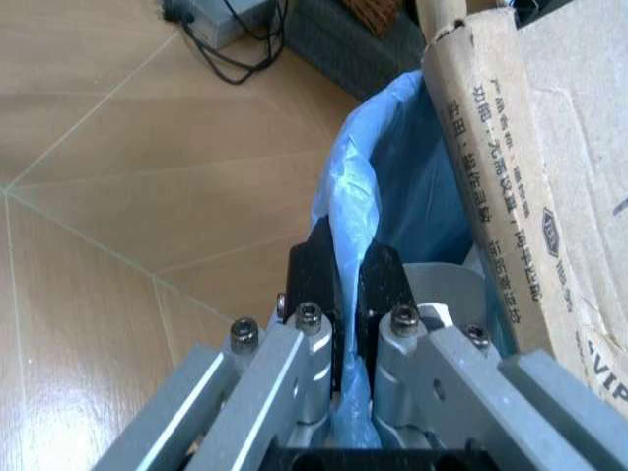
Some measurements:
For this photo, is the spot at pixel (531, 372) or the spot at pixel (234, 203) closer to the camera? The spot at pixel (531, 372)
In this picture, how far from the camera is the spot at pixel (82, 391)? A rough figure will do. Approximately 334 mm
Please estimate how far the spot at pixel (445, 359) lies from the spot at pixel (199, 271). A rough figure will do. Approximately 423 mm
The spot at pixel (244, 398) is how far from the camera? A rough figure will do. Approximately 72 mm
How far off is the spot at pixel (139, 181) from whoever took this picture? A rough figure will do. Approximately 475 mm
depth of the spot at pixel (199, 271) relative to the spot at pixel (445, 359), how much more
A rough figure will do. Approximately 376 mm
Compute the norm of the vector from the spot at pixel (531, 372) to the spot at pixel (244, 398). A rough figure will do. Approximately 66 mm
